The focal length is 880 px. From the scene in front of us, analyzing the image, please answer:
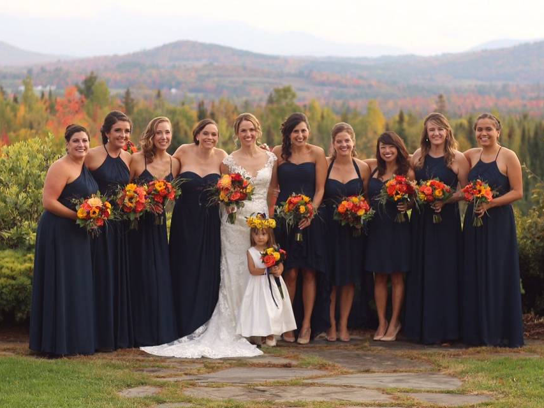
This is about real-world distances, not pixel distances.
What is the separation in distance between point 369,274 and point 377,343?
997 mm

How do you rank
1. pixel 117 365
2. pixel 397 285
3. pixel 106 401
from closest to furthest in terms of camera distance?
pixel 106 401 → pixel 117 365 → pixel 397 285

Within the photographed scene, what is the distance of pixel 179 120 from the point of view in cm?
7965

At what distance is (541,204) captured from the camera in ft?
39.2

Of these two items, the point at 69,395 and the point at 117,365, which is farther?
the point at 117,365

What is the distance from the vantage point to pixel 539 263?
11928 millimetres

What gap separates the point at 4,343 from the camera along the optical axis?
1030 centimetres

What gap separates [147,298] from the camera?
978cm

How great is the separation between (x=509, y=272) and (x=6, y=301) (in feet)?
19.5

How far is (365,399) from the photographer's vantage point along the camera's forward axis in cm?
712

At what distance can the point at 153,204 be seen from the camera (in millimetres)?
9386

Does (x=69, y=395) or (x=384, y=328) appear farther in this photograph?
(x=384, y=328)

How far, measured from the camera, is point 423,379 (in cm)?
805

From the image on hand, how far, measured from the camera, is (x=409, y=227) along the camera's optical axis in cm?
1005

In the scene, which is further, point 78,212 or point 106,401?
point 78,212

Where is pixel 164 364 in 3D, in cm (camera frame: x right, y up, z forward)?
(-107, -160, 874)

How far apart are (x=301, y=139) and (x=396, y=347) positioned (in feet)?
8.44

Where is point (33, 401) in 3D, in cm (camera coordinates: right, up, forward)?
(-191, -158, 704)

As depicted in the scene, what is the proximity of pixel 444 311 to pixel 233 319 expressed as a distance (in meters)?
2.40

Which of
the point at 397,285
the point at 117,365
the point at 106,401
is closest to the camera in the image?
the point at 106,401

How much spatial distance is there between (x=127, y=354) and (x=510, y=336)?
4189 mm

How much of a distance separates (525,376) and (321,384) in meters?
1.87

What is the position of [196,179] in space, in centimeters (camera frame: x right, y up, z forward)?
(-85, 28, 990)
